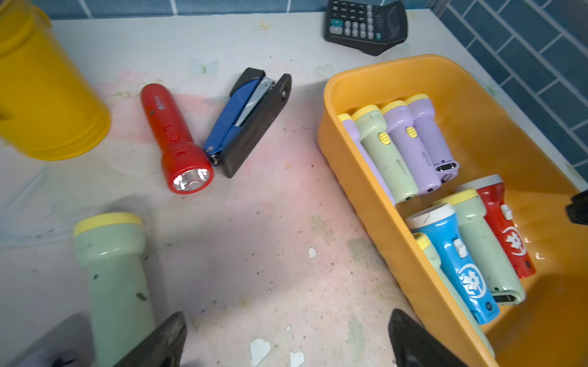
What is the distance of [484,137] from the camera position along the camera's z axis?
0.970 feet

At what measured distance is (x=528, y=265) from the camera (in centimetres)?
23.8

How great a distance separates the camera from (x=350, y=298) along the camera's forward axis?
0.716 ft

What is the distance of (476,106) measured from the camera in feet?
0.961

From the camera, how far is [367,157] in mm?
247

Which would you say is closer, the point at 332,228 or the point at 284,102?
the point at 332,228

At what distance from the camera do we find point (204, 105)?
0.276 m

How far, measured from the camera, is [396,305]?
0.224 m

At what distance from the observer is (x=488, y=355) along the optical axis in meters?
0.151

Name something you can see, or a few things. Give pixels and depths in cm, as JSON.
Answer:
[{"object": "red flashlight", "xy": [172, 136], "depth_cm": 20.6}, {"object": "pen cup", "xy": [42, 95], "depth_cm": 17.3}, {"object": "pale green flashlight", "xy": [114, 269], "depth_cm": 15.7}]

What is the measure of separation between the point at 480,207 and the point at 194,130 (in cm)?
34.8

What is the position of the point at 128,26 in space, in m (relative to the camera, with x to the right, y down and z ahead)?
(-0.233, -0.236, 0.304)

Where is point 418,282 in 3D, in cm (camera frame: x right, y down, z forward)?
(12.3, 7.6, 19.4)

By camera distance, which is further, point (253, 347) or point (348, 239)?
point (348, 239)

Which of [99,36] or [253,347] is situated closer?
[253,347]

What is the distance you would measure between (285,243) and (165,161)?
5.68 inches

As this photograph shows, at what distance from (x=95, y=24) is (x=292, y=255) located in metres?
0.404

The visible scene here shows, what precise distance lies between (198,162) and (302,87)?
0.210 metres
